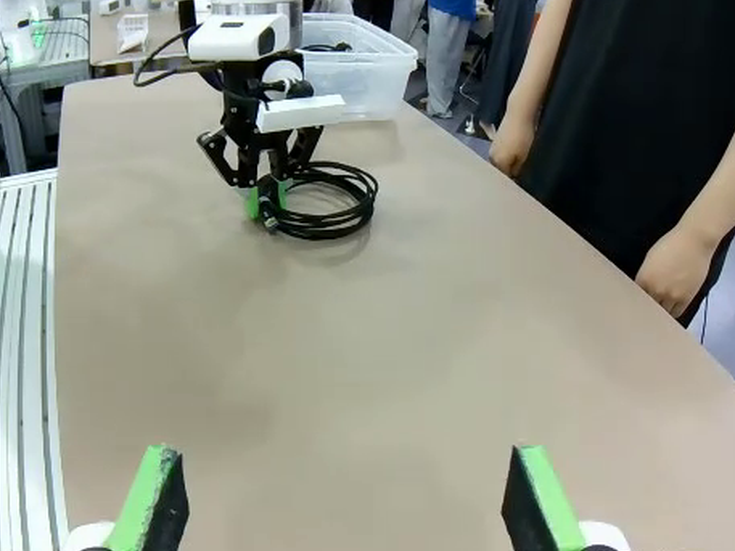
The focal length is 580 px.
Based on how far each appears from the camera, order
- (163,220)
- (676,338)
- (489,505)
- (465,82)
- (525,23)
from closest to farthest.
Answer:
(489,505) → (676,338) → (163,220) → (525,23) → (465,82)

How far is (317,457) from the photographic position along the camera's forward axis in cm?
38.8

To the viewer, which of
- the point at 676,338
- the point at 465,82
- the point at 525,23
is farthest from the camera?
the point at 465,82

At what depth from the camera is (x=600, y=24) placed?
2.442ft

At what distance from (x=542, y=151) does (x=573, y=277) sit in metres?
0.355

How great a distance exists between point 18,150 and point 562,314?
76.28 inches

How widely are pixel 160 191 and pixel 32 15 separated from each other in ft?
5.348

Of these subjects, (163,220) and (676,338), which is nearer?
(676,338)

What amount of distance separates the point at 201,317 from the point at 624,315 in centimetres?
42.4

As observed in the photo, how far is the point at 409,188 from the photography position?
73.8cm

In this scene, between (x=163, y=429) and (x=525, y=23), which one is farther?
(x=525, y=23)

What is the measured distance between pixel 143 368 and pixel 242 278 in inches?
5.70

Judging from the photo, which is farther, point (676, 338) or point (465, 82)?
point (465, 82)

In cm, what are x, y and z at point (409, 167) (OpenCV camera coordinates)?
(5.8, -14.8, 79.1)

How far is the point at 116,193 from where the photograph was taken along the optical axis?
0.658 meters

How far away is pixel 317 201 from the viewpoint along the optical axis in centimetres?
68.2

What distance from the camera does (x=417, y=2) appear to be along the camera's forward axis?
3.736 metres

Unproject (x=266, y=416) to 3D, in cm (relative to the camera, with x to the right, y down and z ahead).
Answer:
(-7.4, 10.3, 41.2)

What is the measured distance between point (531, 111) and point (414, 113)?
0.204m

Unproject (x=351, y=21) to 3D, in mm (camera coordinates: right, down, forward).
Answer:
(-26, -509, 1091)

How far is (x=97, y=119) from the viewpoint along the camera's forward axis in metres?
0.853

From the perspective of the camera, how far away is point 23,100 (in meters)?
1.769

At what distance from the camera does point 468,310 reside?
546 mm
